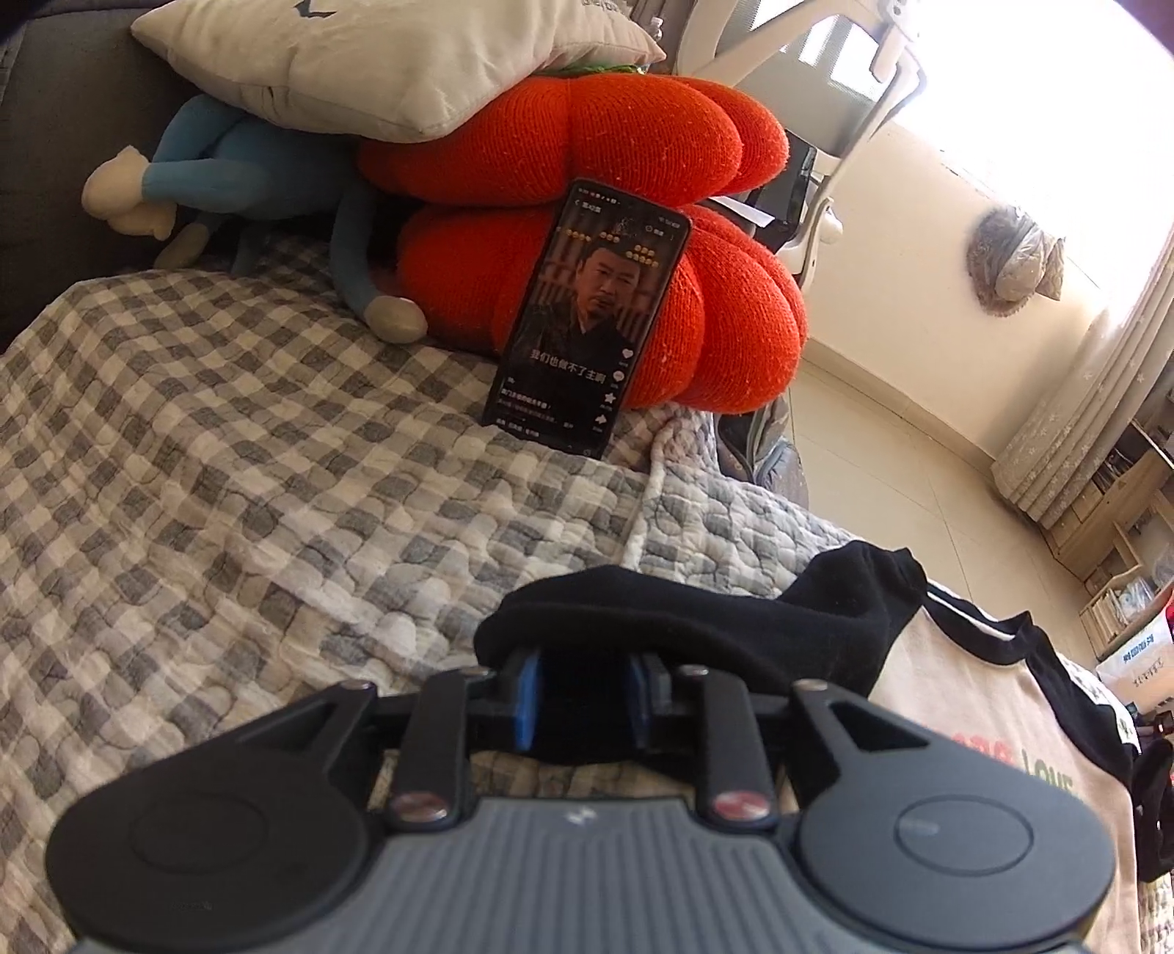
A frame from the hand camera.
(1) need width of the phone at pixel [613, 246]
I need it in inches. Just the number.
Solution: 2.9
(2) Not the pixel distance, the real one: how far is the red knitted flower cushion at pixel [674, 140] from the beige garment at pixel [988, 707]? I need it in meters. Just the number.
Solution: 0.415
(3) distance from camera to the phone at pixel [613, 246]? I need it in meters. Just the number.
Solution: 0.285
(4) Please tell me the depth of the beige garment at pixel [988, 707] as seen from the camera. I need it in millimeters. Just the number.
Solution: 264
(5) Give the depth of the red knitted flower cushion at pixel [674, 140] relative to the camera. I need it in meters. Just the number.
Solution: 0.287
